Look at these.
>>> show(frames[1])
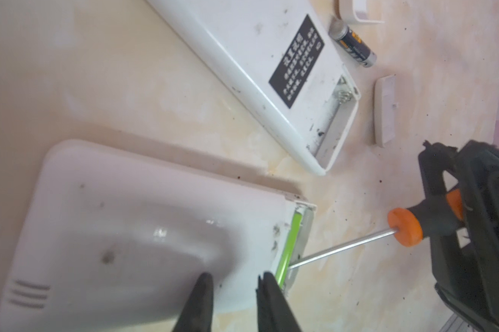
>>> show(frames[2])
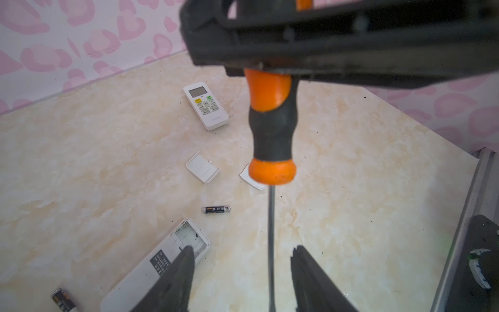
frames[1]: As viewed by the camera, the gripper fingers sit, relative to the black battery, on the left.
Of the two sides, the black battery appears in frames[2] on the left.
